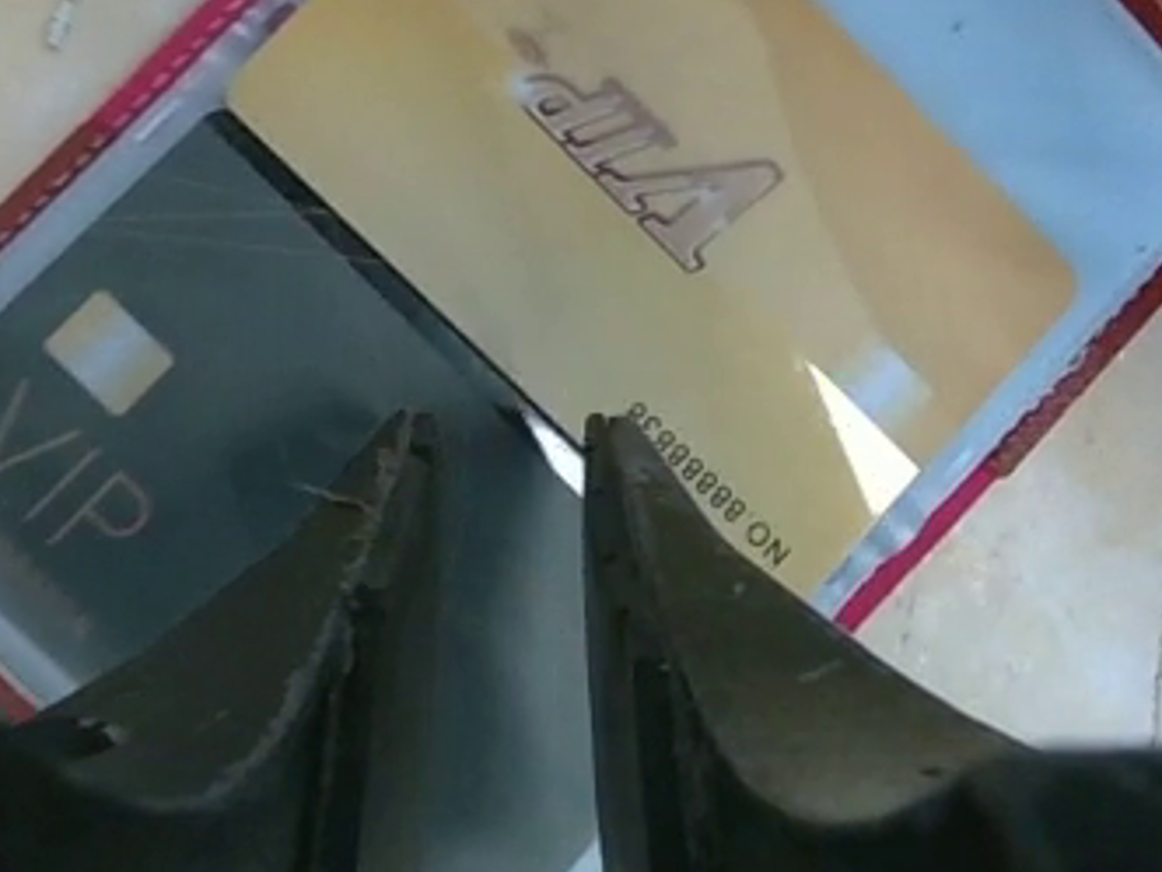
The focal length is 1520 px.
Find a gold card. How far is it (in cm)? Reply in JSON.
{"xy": [589, 120], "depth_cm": 17.0}
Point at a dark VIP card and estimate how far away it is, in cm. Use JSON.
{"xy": [127, 436], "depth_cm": 16.1}
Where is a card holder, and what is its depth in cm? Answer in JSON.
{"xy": [22, 478], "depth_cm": 16.1}
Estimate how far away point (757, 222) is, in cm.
17.3
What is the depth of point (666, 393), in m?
0.171
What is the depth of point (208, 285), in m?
0.164
